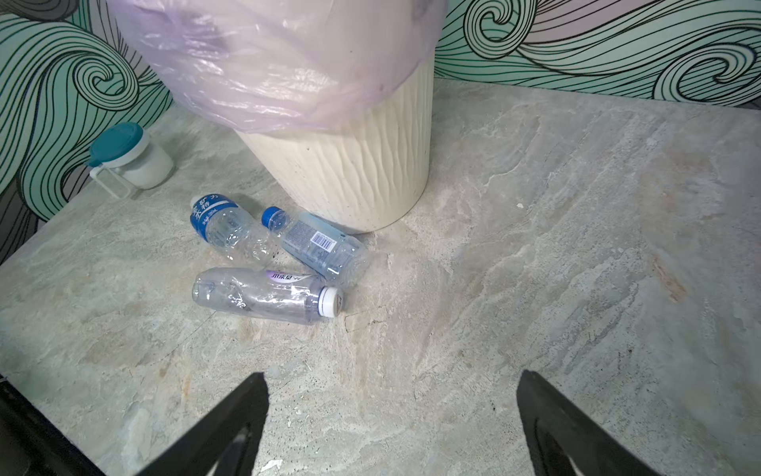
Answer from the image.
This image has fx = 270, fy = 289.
### Relative to my gripper, is the blue-capped bottle seen at (329, 250) on the left or the right?
Hmm, left.

### How far forward of the tool tip is the blue-capped bottle seen at (329, 250), along the tool axis?
21.4 cm forward.

